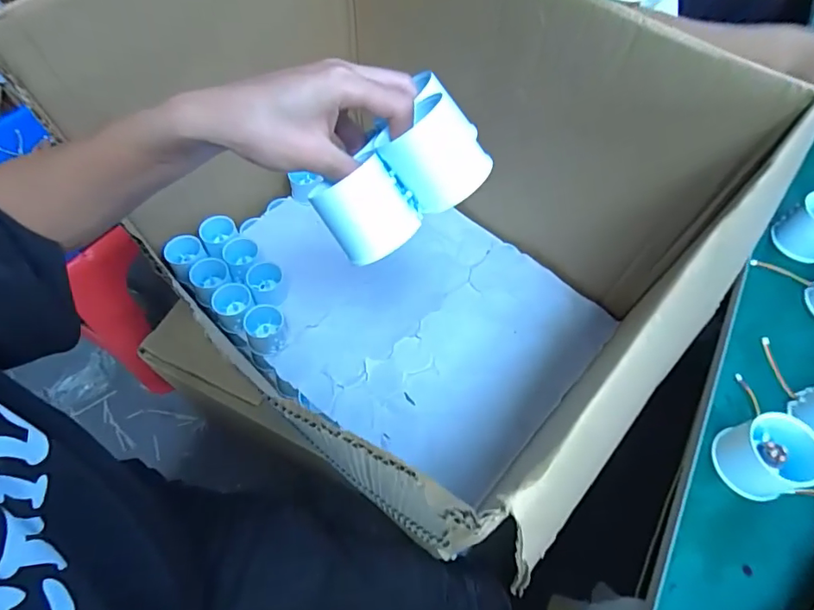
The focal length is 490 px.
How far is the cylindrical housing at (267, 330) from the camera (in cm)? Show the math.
Opposite edges: (265, 304), (265, 356)
Actual span: about 7.2 cm
Span in the image = 356 - 304 = 52 px
Depth = focal length * actual span / span in the image = 490 * 7.2 / 52 = 67.8 cm
